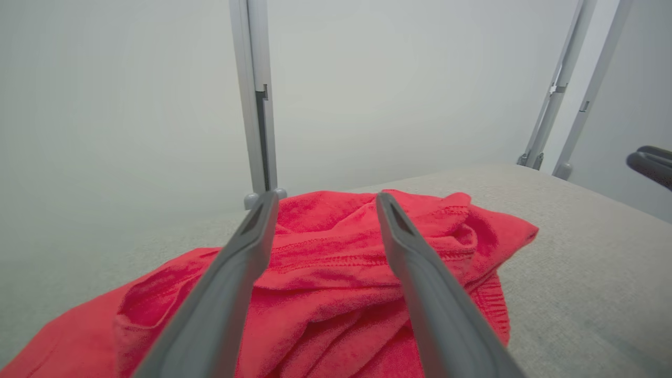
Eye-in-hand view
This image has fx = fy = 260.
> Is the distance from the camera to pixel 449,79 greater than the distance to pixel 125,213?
Yep.
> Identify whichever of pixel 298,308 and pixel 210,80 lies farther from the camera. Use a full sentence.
Looking at pixel 298,308 and pixel 210,80, the one further back is pixel 210,80.
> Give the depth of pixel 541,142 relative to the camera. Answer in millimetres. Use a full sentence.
From the viewpoint of this photo, pixel 541,142 is 979 millimetres away.
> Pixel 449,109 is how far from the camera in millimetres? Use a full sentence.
Pixel 449,109 sits 780 millimetres from the camera.
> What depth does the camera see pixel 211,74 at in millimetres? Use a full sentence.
From where the picture was taken, pixel 211,74 is about 500 millimetres away.
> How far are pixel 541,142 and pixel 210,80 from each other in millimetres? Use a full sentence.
Going straight from pixel 541,142 to pixel 210,80 covers 1152 millimetres.
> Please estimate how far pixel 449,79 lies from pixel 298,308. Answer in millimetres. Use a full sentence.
The straight-line distance between pixel 449,79 and pixel 298,308 is 779 millimetres.
